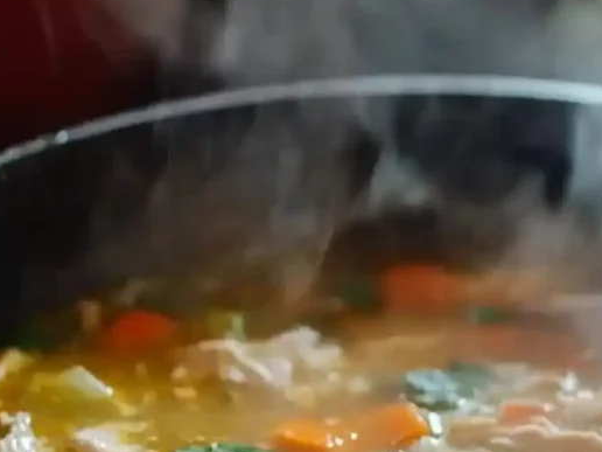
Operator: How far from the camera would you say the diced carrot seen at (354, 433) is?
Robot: About 0.522 metres.
